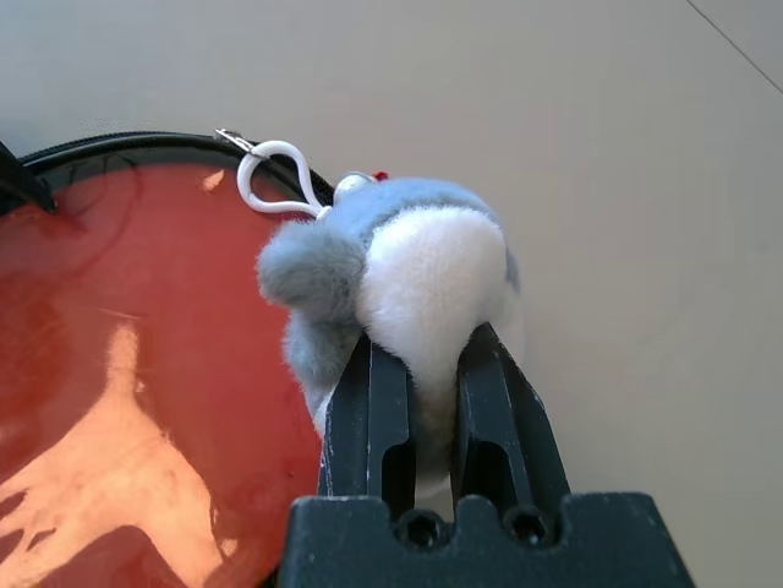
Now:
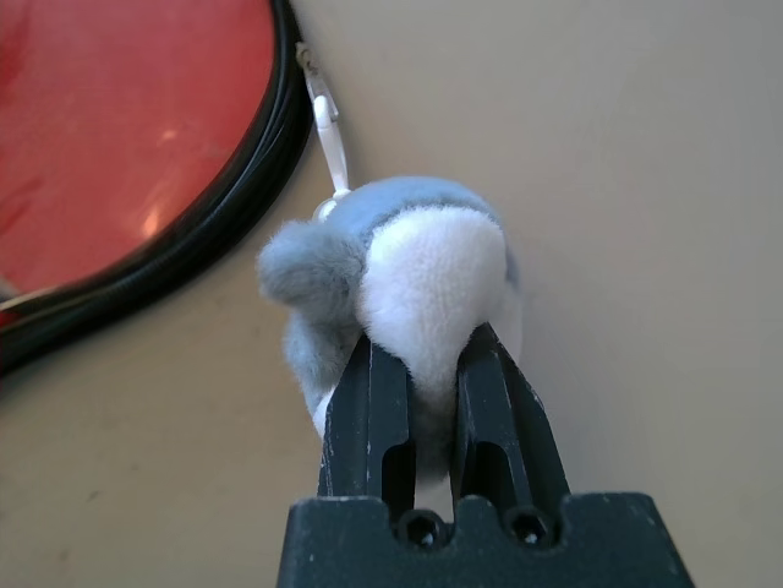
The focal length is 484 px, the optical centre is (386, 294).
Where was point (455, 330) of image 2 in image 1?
moved
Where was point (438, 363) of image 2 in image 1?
moved
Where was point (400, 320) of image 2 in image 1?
moved
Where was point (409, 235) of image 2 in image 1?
moved
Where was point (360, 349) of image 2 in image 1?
on the gripper
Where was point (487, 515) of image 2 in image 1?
on the gripper
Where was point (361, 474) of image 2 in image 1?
on the gripper
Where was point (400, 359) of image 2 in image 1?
moved
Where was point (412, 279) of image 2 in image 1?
moved
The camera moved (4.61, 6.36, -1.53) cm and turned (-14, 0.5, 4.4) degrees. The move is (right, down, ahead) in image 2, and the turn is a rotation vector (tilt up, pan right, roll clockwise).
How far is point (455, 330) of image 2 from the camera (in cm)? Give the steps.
Same point in image 1: it moved, so can't triangulate
Estimated depth: about 10.1 cm
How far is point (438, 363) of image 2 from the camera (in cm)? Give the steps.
Same point in image 1: it moved, so can't triangulate
Estimated depth: about 9.9 cm
